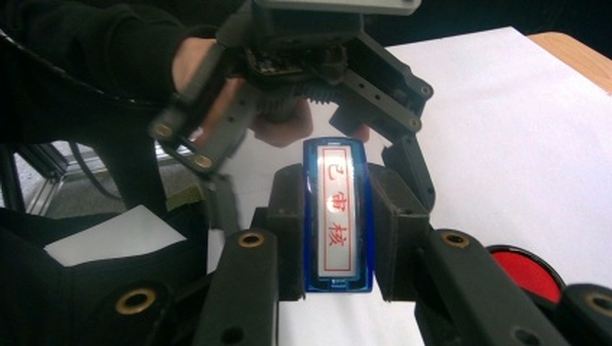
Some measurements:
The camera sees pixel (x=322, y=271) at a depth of 0.08 m.
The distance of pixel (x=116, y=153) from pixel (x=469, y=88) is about 0.49 m.
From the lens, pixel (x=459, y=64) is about 0.46 m away.
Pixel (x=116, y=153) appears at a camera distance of 0.44 m.
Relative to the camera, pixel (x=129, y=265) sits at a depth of 0.31 m.
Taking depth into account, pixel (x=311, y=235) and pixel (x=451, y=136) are 0.33 m apart.
